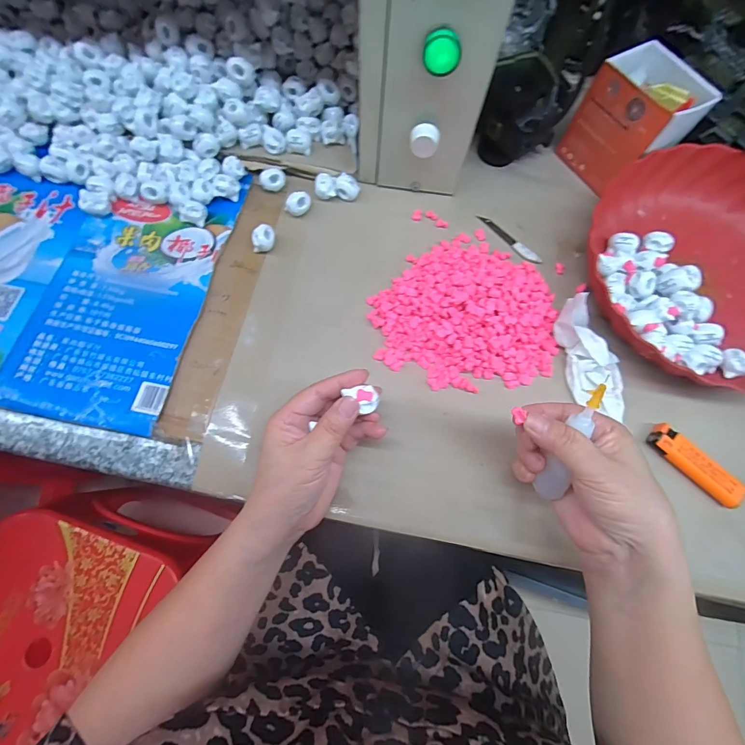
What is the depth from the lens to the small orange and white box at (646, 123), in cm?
39.2
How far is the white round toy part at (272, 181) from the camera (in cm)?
40.0
